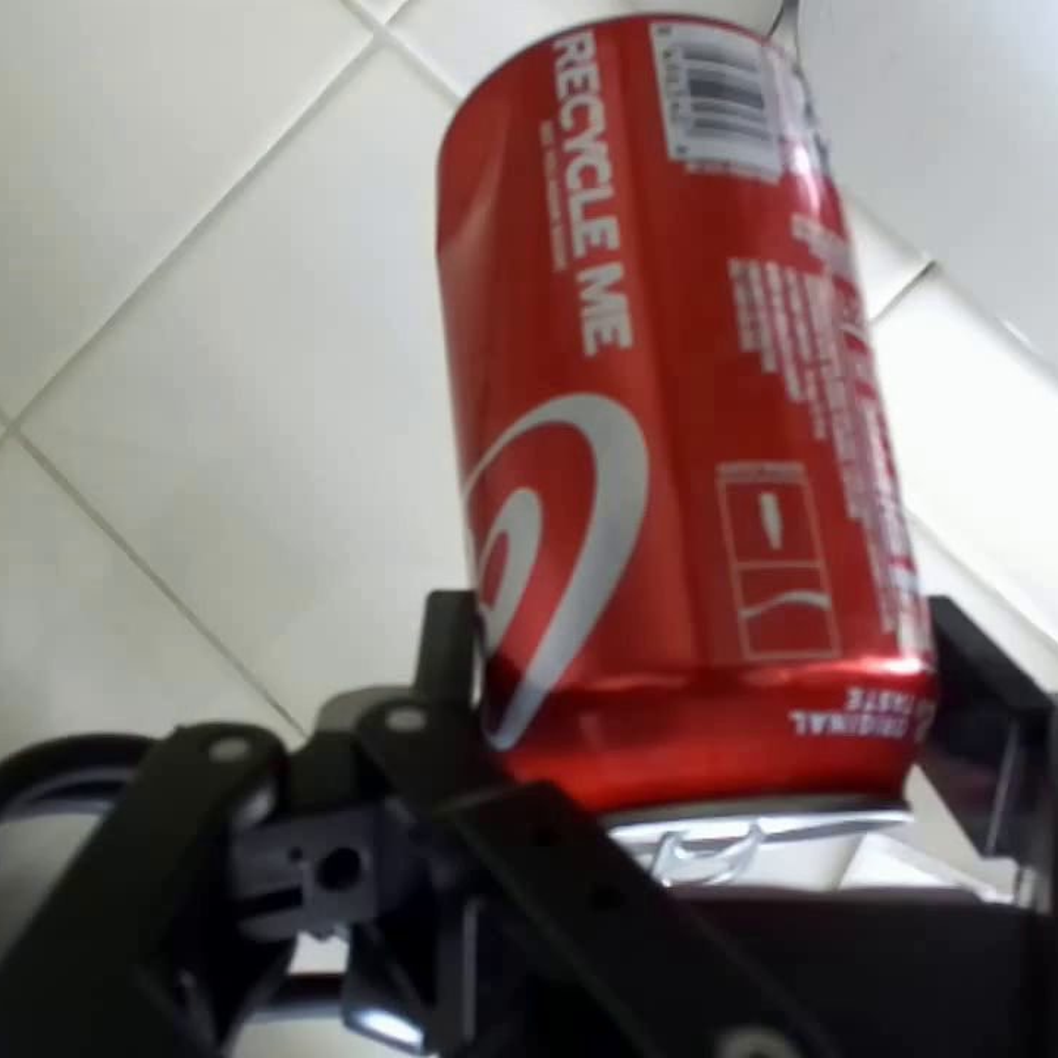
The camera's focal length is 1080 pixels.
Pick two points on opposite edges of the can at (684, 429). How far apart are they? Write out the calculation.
True span ~ 5.7 cm
Edges: (458, 450), (880, 411)
Apparent span = sqrt((880 - 458)**2 + (450 - 411)**2) = 424 px
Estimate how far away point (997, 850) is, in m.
0.135
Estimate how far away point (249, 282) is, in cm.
30.6
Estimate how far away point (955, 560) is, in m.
0.275
